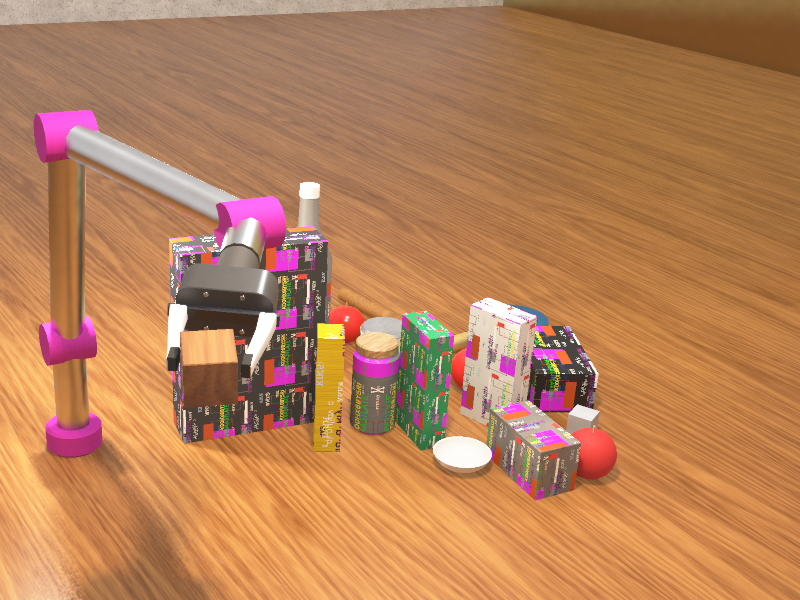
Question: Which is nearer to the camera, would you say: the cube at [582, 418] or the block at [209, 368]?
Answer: The block.

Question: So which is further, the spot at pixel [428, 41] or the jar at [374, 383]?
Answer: The spot at pixel [428, 41].

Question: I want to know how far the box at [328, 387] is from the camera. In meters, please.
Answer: About 1.43 metres.

